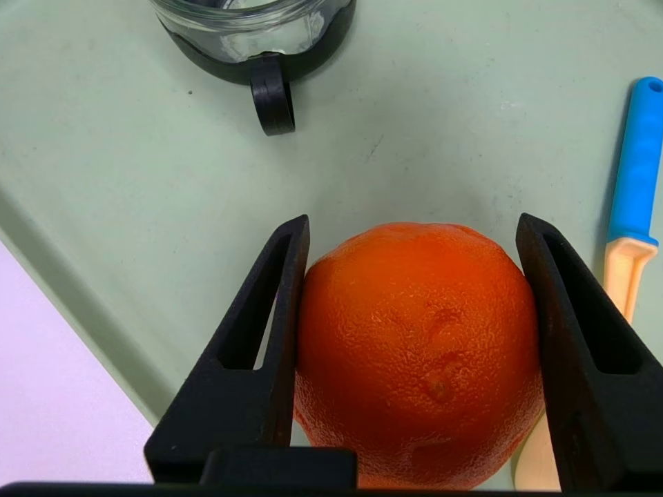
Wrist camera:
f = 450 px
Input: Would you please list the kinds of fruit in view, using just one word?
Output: Orange
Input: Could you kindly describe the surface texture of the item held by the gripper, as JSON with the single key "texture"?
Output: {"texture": "dimpled and slightly shiny"}
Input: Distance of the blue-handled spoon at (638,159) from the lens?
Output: approx. 6.4 inches
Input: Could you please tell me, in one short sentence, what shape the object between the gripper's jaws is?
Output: It is round, like a slightly flattened ball.
